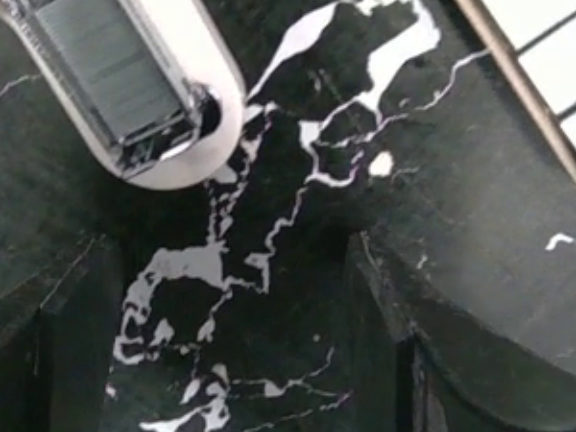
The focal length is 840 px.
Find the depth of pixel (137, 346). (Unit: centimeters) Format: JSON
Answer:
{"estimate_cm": 16.5}
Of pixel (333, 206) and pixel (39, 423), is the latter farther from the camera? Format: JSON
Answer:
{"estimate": false}
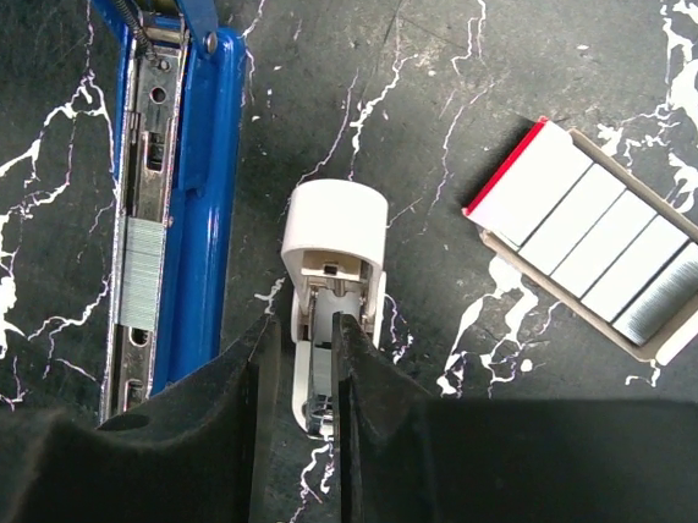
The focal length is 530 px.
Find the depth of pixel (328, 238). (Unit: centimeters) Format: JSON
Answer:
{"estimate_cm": 11.0}
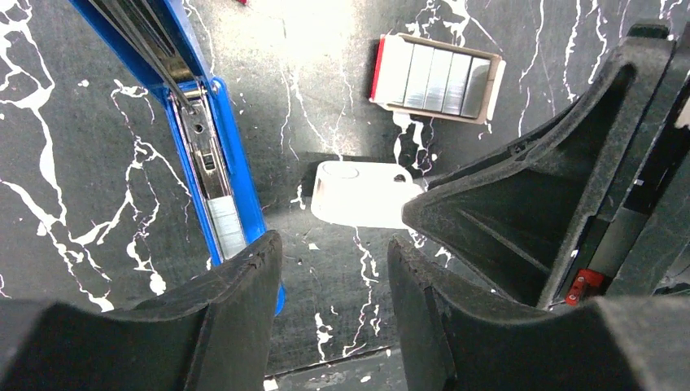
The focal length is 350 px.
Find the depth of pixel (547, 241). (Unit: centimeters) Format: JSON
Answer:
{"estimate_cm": 13.7}
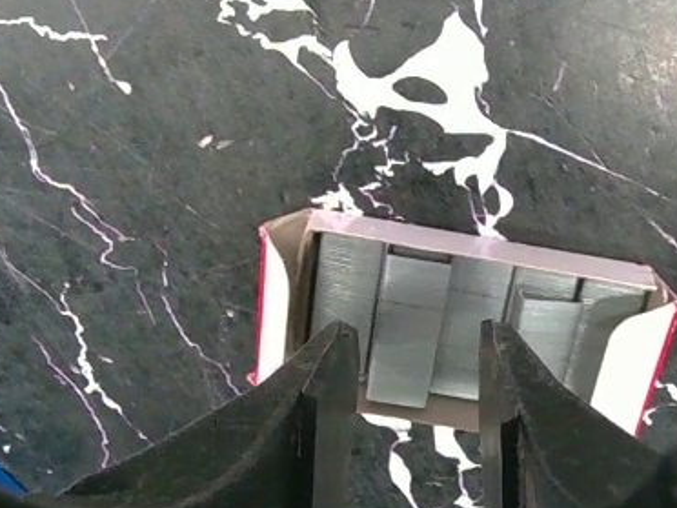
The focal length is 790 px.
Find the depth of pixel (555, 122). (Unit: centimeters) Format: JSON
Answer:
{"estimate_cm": 14.2}
